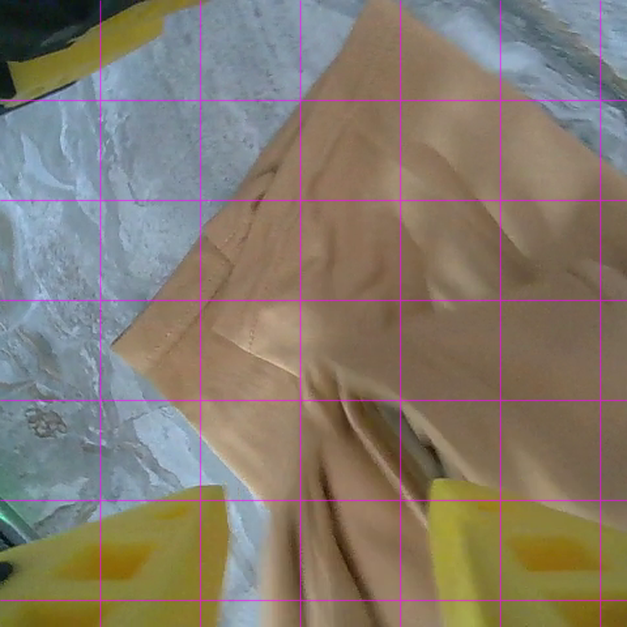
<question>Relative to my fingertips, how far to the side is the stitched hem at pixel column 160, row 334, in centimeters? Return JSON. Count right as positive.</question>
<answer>{"right_cm": -7.6}</answer>
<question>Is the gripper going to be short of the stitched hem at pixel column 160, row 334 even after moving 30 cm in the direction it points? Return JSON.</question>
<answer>{"result": false}</answer>
